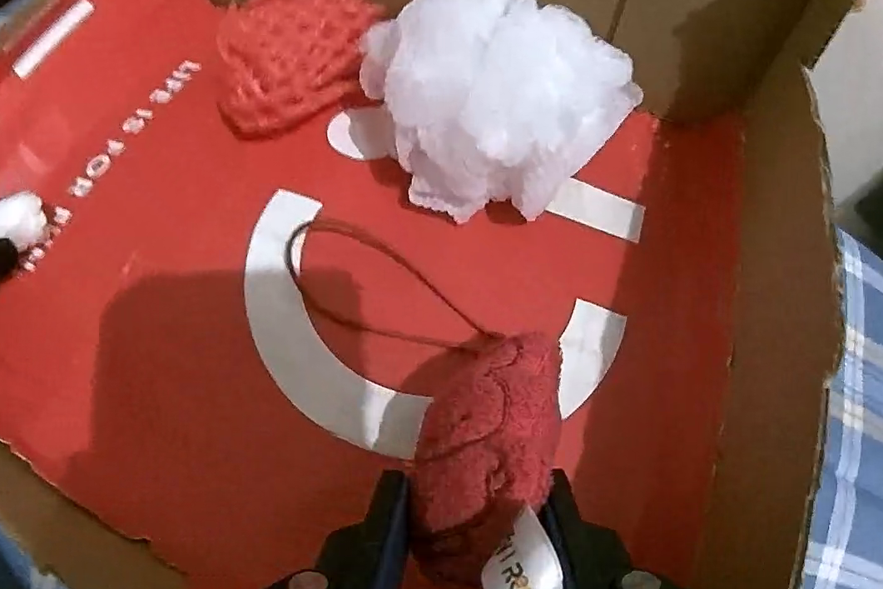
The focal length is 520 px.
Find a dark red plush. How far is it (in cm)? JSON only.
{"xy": [493, 445], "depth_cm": 10.6}
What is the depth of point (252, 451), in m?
0.14
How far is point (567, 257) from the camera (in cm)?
18.3
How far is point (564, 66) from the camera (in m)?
0.14
